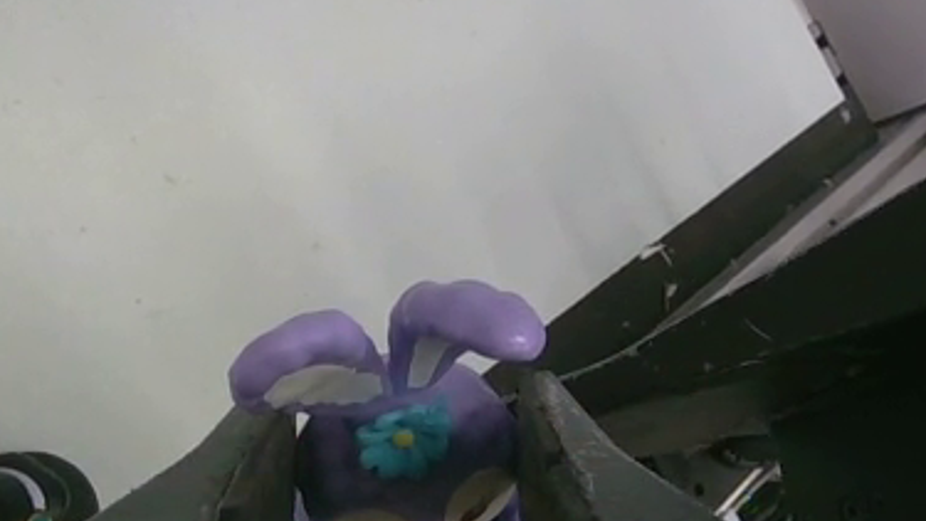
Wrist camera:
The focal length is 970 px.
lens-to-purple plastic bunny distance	5.2 inches
